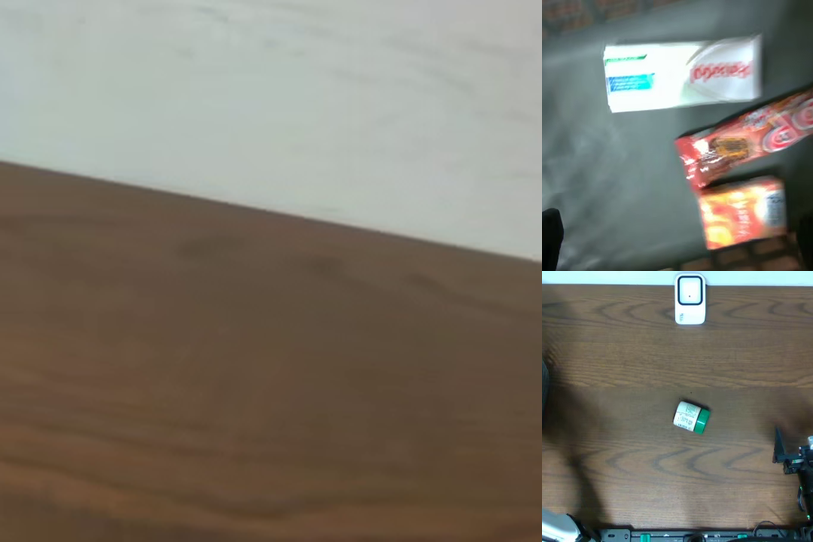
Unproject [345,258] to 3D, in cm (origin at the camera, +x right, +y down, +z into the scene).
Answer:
(5.2, -0.9, 57.9)

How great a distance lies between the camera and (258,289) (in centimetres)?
50.9

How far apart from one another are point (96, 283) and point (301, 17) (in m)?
0.245

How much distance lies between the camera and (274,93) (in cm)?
58.5

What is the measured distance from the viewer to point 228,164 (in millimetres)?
608

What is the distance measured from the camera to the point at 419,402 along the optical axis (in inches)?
17.38

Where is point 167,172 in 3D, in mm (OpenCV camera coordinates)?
(-83, -78, 608)

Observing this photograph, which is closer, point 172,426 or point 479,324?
point 172,426

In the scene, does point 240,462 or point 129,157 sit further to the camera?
point 129,157

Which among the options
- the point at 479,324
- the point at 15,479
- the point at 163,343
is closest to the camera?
the point at 15,479

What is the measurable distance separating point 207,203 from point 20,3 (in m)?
0.203

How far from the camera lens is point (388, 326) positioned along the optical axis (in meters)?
0.506

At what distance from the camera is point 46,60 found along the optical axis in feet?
1.844

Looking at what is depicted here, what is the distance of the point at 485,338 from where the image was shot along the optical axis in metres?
0.524

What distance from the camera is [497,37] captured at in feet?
1.895

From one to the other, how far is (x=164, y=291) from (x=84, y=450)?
156mm

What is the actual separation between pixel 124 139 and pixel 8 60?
0.105 metres

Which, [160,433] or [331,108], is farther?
[331,108]

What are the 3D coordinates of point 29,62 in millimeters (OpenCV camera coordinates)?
(-181, -156, 562)

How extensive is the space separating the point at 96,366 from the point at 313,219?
27.7 centimetres

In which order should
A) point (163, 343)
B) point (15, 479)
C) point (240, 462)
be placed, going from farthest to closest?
point (163, 343), point (240, 462), point (15, 479)

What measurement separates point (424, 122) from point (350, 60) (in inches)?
2.90

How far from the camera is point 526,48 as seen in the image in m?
0.583
